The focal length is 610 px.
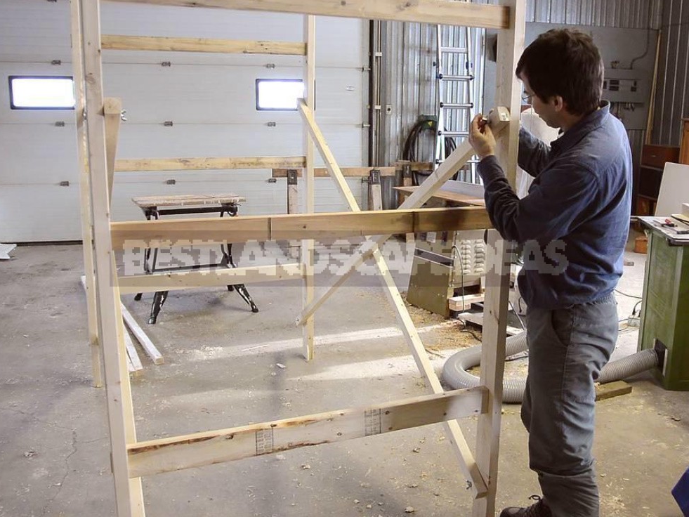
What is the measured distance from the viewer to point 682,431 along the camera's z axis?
10.9 feet

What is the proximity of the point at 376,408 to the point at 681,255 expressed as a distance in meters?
2.49

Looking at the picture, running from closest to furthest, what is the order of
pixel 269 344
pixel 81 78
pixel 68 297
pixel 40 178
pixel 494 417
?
pixel 494 417 → pixel 81 78 → pixel 269 344 → pixel 68 297 → pixel 40 178

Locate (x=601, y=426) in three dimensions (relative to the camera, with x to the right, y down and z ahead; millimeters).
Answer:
(1422, 927, 3380)

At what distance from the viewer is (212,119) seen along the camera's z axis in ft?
27.8

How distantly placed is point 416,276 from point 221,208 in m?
1.95

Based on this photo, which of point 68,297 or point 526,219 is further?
point 68,297

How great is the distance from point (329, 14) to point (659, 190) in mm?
7161

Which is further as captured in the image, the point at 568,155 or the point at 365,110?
the point at 365,110

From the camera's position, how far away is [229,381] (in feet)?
12.9

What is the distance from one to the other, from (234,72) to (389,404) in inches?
285

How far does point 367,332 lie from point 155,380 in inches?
67.7

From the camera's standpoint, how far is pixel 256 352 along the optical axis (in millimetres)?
4419

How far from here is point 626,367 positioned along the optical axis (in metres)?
3.85

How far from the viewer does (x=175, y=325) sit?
16.4ft

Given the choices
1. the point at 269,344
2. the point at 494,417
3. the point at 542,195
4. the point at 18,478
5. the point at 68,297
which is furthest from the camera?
the point at 68,297

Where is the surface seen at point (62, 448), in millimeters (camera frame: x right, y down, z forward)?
(-1426, 962, 3081)

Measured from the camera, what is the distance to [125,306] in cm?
547

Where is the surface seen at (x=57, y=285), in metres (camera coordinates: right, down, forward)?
(-2.92, 0.28, 6.19)

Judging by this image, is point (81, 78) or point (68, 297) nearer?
point (81, 78)

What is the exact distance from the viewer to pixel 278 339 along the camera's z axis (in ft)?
15.4

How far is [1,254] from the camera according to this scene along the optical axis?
7486mm

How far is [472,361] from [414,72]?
602 cm
